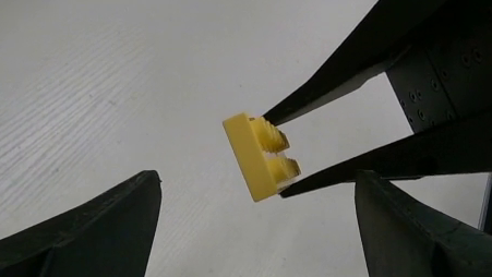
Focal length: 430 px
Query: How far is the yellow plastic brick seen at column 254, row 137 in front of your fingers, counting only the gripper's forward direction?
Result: Ignoring sideways offset, the yellow plastic brick seen at column 254, row 137 is ahead of the fingertips along the approach axis by 12 mm.
